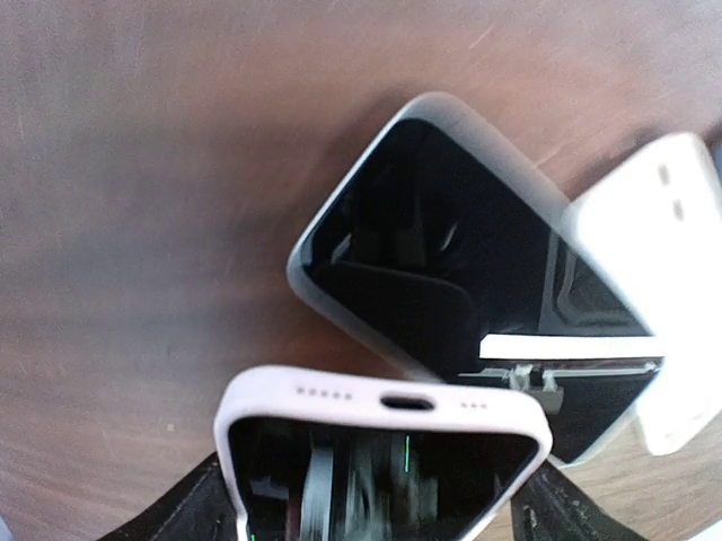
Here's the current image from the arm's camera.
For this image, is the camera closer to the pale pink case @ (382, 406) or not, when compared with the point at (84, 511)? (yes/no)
yes
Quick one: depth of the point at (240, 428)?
6.8 centimeters
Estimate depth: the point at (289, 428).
6.6 centimeters
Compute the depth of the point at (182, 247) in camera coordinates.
12.5 centimeters
